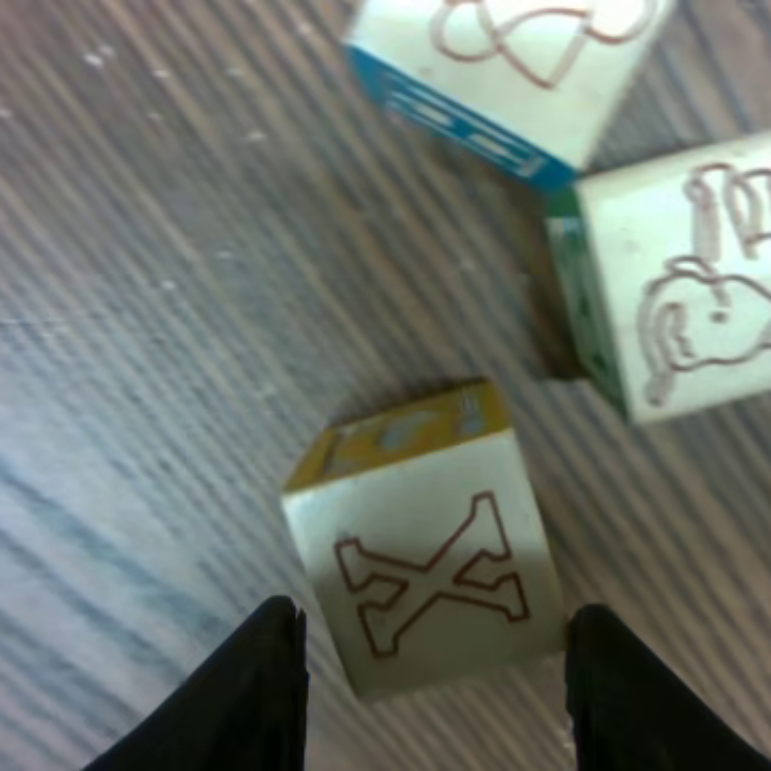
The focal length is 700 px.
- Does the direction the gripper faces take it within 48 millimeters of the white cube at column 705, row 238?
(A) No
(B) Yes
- A
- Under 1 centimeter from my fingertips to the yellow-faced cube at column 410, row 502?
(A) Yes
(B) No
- B
